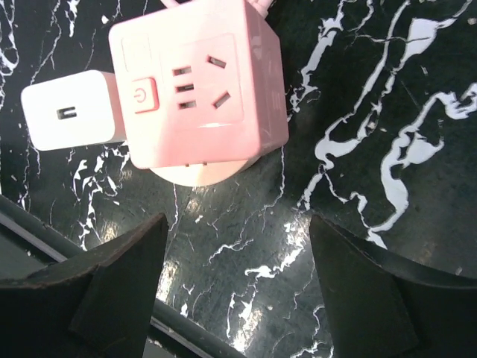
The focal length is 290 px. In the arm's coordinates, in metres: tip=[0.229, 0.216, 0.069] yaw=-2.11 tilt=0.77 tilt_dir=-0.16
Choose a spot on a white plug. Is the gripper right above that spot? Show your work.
White plug: pixel (71, 111)
Going straight down, the gripper lands at: (266, 196)
Offset right in the image ≈ -0.072 m
Offset up in the image ≈ 0.055 m
Image right, in the arm's axes = (cos(yaw), sin(yaw)) = (cos(-2.11), sin(-2.11)) = (-0.513, -0.858)
Image up, in the arm's axes = (-sin(yaw), cos(yaw)) = (0.858, -0.513)
Move = offset right · image right + offset up · image up = -0.072 · (-0.513, -0.858) + 0.055 · (0.858, -0.513) = (0.084, 0.034) m
Target = tip + move = (0.229, 0.216) + (0.084, 0.034) = (0.313, 0.250) m
Distance to move = √(0.084² + 0.034²) = 0.091 m
Lined up (within 0.02 m)? 0.091 ≥ 0.02, so no
